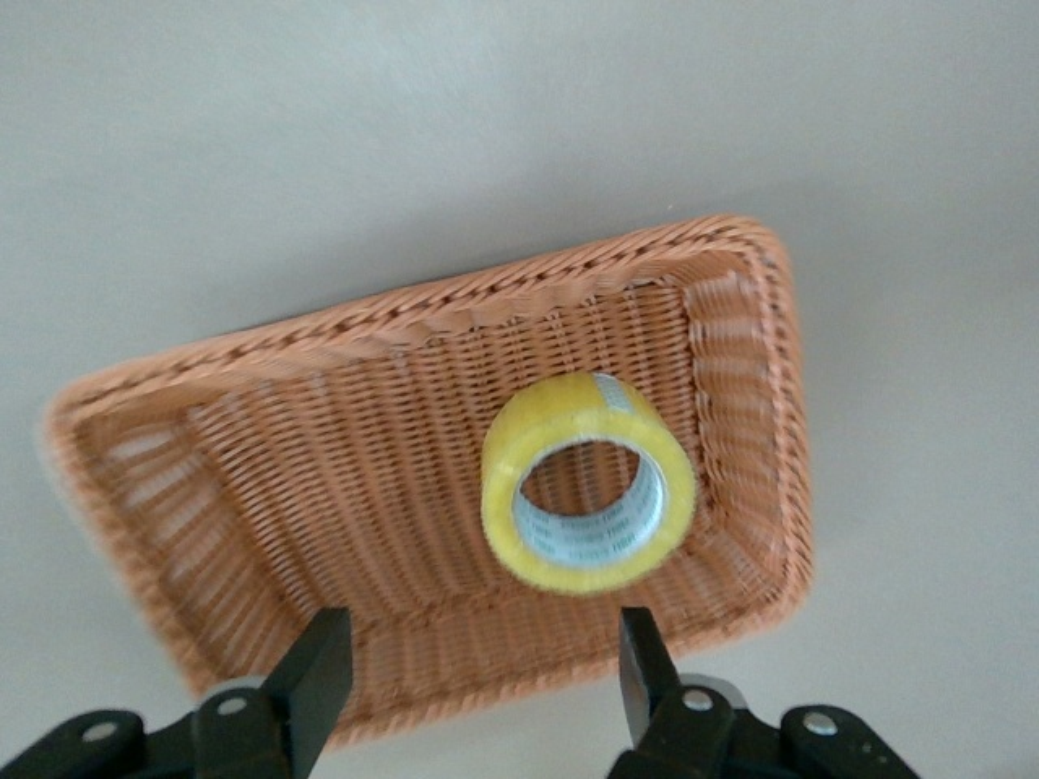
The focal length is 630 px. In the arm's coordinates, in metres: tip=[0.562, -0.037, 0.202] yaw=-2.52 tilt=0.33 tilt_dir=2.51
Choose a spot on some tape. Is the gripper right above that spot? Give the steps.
Tape: pixel (593, 552)
Where the gripper would land: (465, 369)
Offset right in the image ≈ 0.064 m
Offset up in the image ≈ -0.098 m
Image right, in the arm's axes = (cos(yaw), sin(yaw)) = (cos(-2.52), sin(-2.52)) = (-0.813, -0.582)
Image up, in the arm's axes = (-sin(yaw), cos(yaw)) = (0.582, -0.813)
Move = offset right × image right + offset up × image up = 0.064 × (-0.813, -0.582) + (-0.098) × (0.582, -0.813) = (-0.109, 0.042) m
Goal = tip + move = (0.562, -0.037) + (-0.109, 0.042) = (0.453, 0.005) m
Length of the move = √((-0.109)² + 0.042²) = 0.117 m
Lined up (within 0.02 m)? 0.117 ≥ 0.02, so no
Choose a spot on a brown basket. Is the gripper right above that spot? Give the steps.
Brown basket: pixel (268, 474)
Where the gripper would land: (465, 369)
Offset right in the image ≈ -0.115 m
Offset up in the image ≈ -0.056 m
Image right, in the arm's axes = (cos(yaw), sin(yaw)) = (cos(-2.52), sin(-2.52)) = (-0.813, -0.582)
Image up, in the arm's axes = (-sin(yaw), cos(yaw)) = (0.582, -0.813)
Move = offset right × image right + offset up × image up = -0.115 × (-0.813, -0.582) + (-0.056) × (0.582, -0.813) = (0.061, 0.112) m
Goal = tip + move = (0.562, -0.037) + (0.061, 0.112) = (0.623, 0.075) m
Length of the move = √(0.061² + 0.112²) = 0.128 m
Lined up (within 0.02 m)? 0.128 ≥ 0.02, so no
